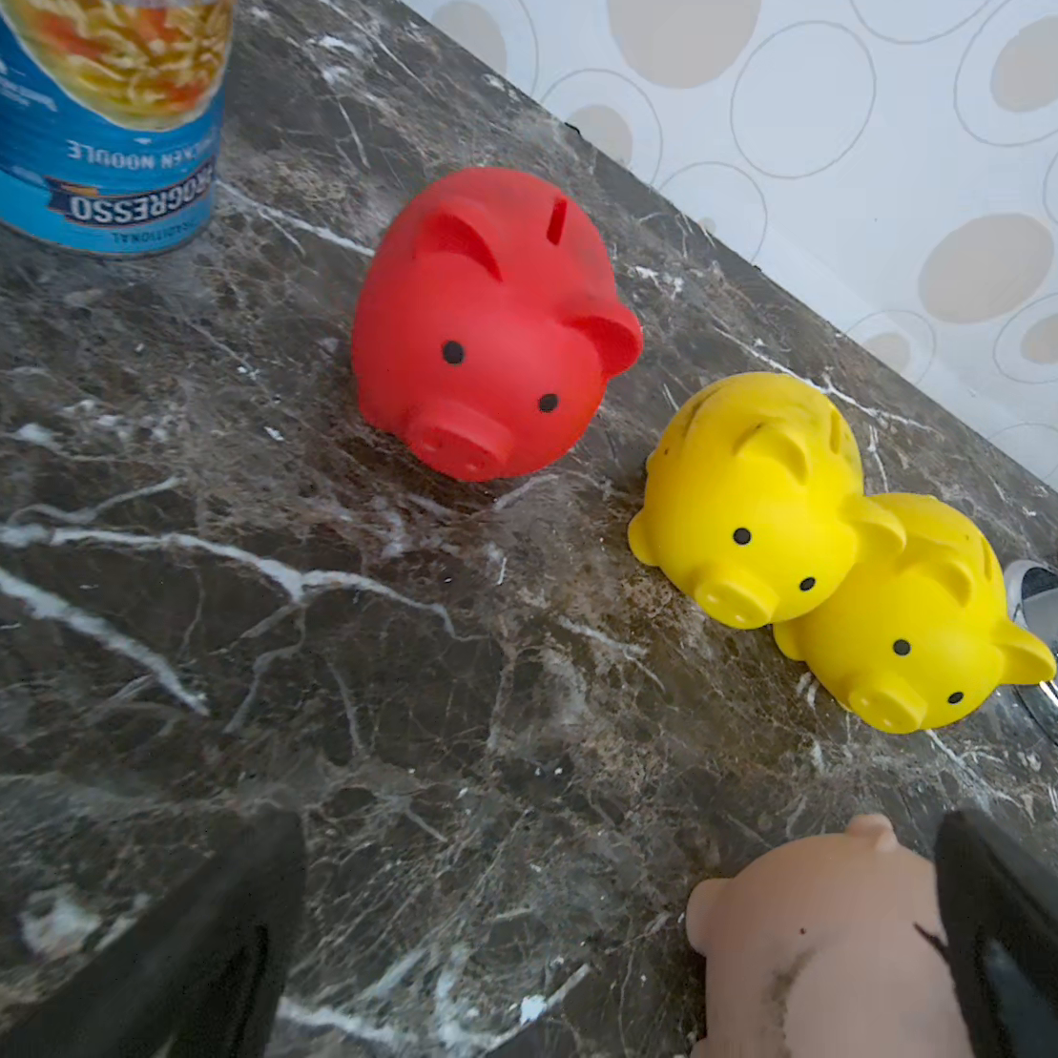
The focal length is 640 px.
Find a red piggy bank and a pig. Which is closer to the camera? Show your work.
Red piggy bank: pixel (498, 332), depth ≈ 21.3 cm
Pig: pixel (758, 519), depth ≈ 26.3 cm
Compare the depths: 21.3 < 26.3
Closer to the camera: red piggy bank
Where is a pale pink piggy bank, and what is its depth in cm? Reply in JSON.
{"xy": [816, 936], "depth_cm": 20.2}
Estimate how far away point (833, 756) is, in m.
0.344
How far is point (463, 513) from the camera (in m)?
0.282
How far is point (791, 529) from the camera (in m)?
0.263
